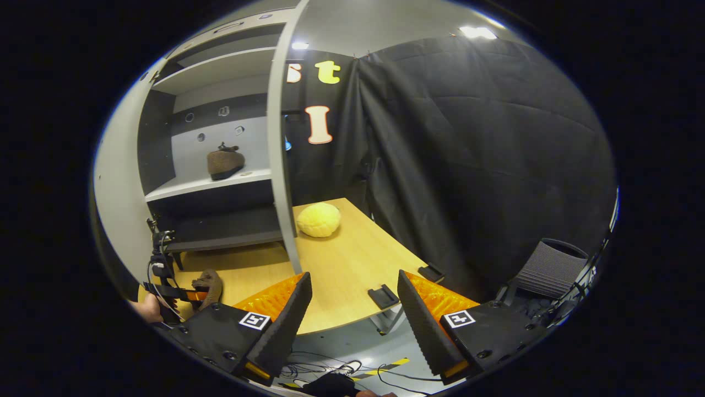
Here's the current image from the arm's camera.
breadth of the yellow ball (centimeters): 16.9
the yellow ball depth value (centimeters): 68.7
